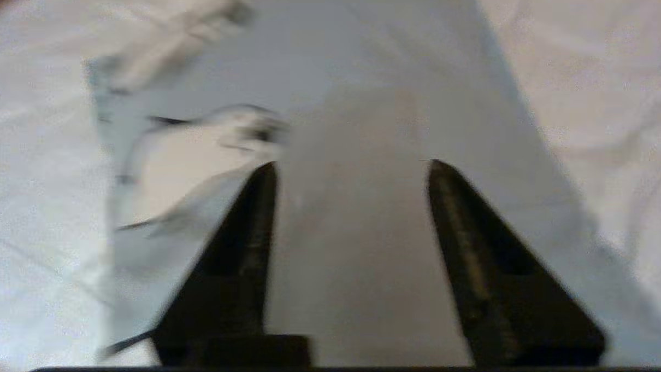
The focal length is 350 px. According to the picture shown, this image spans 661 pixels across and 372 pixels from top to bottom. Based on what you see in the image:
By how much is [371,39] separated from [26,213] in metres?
0.43

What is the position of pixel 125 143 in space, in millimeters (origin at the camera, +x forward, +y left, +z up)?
(382, 225, 46)

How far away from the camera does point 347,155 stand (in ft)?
1.22

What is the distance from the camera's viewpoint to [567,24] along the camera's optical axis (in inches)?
18.54

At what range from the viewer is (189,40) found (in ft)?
1.51

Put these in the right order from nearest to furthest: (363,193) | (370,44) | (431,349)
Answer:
(431,349)
(363,193)
(370,44)

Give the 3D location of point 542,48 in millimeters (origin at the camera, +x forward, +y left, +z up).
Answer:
(449, -269, 174)

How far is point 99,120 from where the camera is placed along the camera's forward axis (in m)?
0.40

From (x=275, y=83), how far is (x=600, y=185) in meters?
0.36

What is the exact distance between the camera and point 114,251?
323mm

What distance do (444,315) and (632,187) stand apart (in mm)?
239

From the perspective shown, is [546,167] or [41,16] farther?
[41,16]

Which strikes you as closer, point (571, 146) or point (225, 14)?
point (571, 146)

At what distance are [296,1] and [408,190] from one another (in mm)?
326

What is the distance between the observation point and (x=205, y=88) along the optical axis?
1.375 ft

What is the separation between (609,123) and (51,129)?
0.63 m

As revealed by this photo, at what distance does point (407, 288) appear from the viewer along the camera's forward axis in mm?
304

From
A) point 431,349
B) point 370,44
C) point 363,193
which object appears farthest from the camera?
point 370,44

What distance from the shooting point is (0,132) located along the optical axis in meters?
0.39

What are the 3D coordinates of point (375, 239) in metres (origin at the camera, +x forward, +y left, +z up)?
(0.327, -0.041, -0.050)

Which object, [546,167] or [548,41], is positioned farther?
[548,41]

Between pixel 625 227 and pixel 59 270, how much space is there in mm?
524

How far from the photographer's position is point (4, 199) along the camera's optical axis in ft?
1.16
